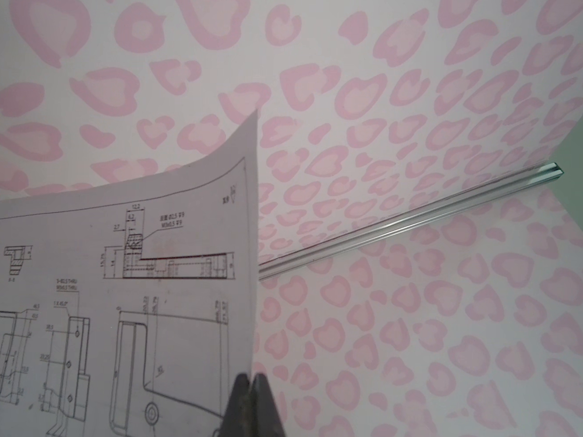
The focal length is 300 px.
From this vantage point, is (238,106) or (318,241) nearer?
(238,106)

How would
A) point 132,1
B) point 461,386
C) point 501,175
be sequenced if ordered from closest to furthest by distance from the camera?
point 132,1 → point 461,386 → point 501,175

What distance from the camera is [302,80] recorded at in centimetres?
36.9

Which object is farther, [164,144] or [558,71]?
[558,71]

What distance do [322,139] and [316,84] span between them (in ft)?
0.33

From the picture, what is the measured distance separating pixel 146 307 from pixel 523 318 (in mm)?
786

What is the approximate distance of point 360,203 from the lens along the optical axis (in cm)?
67.4

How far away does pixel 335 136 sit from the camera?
47.3cm

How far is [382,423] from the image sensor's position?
0.64 m

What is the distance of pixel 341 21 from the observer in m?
0.33

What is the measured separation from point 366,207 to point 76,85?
1.897 feet

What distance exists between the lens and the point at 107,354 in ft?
0.39

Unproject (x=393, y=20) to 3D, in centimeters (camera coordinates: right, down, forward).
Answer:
(11.0, -20.6, 35.3)

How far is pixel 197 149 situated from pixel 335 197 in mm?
316

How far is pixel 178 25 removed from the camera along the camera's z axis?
10.66 inches

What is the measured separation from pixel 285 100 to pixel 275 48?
0.07 meters

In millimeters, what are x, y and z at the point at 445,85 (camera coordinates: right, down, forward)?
(217, -180, 467)

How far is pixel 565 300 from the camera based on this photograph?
26.92 inches

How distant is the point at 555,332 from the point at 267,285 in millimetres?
594

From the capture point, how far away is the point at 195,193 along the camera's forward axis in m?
0.12

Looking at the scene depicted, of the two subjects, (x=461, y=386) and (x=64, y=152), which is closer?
(x=64, y=152)

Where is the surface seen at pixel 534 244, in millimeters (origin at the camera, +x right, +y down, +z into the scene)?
(518, 54, 729)

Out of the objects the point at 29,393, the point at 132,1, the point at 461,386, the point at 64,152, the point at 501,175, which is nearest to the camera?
the point at 29,393
